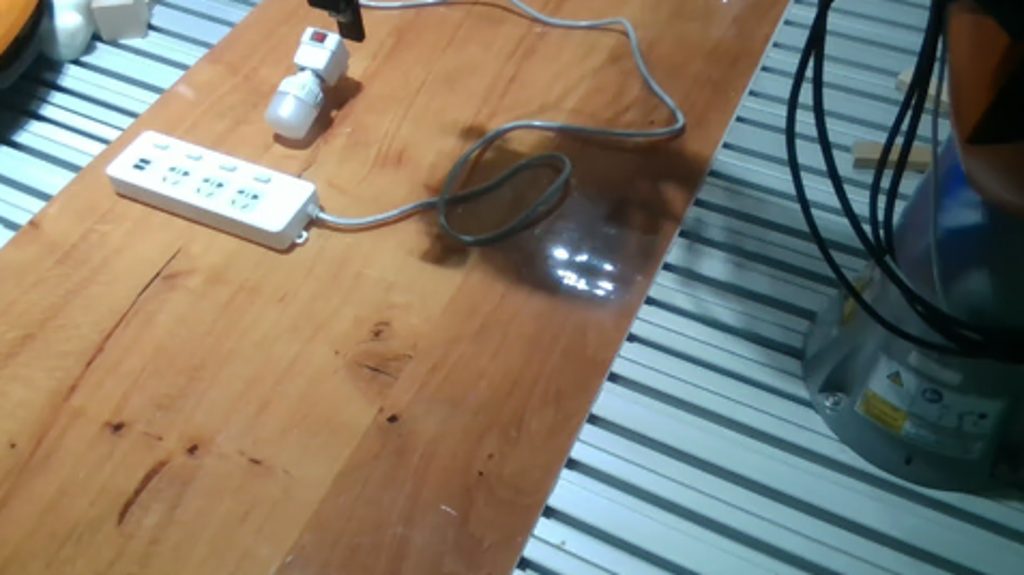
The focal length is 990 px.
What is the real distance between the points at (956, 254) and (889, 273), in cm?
5.0
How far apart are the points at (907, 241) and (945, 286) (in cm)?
4.2
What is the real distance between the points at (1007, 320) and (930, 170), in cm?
11.4
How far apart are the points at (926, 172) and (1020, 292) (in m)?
0.103
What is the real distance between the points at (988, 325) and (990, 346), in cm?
1.8
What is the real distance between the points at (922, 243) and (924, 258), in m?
0.011
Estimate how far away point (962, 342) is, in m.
0.669
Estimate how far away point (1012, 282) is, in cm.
64.8
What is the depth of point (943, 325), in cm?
67.1
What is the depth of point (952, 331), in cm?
66.9
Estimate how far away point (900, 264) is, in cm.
69.2
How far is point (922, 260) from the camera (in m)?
0.678
